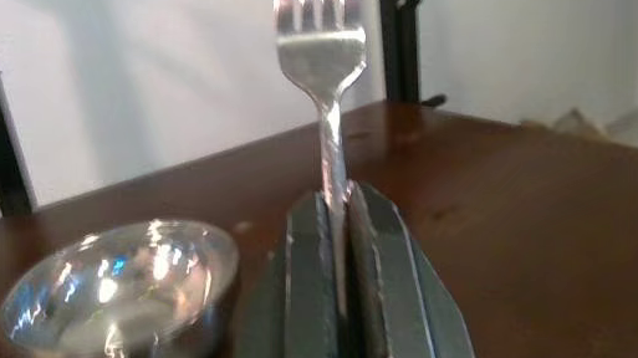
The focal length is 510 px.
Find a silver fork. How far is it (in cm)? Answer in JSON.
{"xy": [319, 22], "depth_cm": 13.3}
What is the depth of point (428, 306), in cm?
7.2
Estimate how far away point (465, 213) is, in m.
0.518
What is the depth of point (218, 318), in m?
0.322
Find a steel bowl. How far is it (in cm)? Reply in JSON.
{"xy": [116, 315], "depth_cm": 36.0}
